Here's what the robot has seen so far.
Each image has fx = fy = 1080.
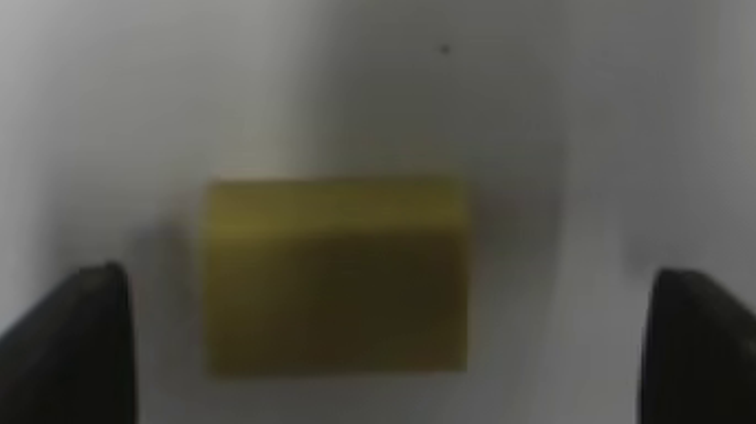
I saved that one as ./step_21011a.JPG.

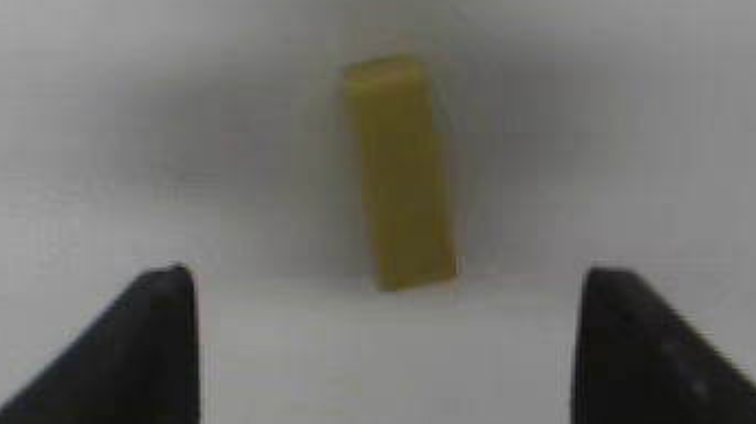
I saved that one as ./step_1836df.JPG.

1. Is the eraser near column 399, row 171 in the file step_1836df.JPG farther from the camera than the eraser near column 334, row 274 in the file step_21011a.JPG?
yes
